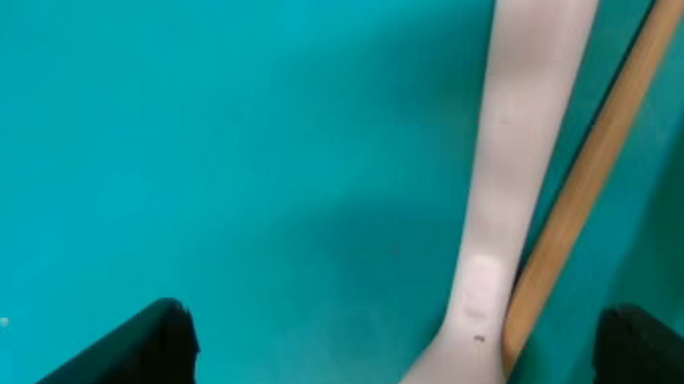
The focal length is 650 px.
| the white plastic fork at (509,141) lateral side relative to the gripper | right |
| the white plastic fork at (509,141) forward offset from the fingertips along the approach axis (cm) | 4.8 |
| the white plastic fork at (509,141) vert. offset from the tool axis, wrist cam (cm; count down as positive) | -0.6 |
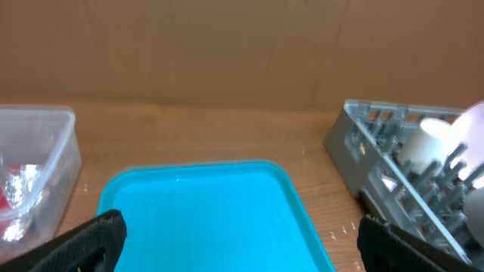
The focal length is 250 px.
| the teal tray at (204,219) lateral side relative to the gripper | left |
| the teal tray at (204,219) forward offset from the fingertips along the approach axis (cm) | 20.4 |
